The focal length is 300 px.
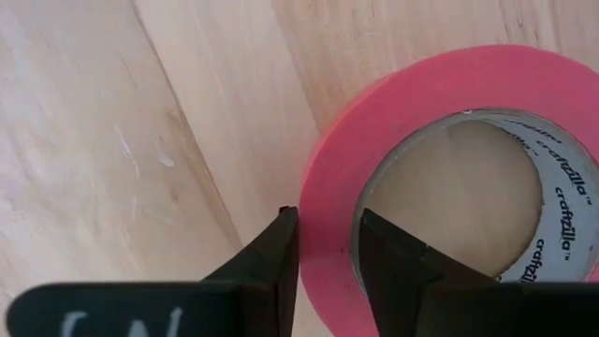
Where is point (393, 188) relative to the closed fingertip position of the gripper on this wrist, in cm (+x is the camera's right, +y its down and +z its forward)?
(3.0, -1.2, 2.2)

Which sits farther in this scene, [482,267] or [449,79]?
[482,267]

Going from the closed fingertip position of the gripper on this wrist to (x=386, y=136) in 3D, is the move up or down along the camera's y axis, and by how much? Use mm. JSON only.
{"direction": "up", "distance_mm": 31}

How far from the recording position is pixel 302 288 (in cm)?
13.6

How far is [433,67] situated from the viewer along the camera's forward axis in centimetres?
9.9

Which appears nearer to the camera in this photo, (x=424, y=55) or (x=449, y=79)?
(x=449, y=79)

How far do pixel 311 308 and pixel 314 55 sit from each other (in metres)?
0.11

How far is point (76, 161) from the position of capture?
12.6 centimetres

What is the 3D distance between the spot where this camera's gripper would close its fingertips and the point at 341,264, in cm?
1.6

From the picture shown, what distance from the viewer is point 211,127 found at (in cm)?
12.4

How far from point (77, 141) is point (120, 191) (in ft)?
0.09

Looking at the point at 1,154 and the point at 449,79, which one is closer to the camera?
the point at 449,79

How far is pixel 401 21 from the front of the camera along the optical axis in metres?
0.12

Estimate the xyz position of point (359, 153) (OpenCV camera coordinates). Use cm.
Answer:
(2.0, -0.6, 10.5)

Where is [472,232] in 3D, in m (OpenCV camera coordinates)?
(0.076, 0.027, 0.135)

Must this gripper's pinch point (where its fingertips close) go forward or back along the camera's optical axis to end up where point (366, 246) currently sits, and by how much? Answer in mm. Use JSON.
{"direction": "back", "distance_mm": 20}

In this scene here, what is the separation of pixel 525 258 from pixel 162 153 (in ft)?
0.54

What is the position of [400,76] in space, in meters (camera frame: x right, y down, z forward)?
(0.032, -0.032, 0.100)

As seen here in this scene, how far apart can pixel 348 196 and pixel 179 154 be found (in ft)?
0.24

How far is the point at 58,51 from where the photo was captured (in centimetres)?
11.8

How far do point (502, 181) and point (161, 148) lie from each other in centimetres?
14.7

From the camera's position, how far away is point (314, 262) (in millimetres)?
111

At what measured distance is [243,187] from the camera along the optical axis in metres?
0.13

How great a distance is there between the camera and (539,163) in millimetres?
126

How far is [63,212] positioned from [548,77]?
0.19 metres
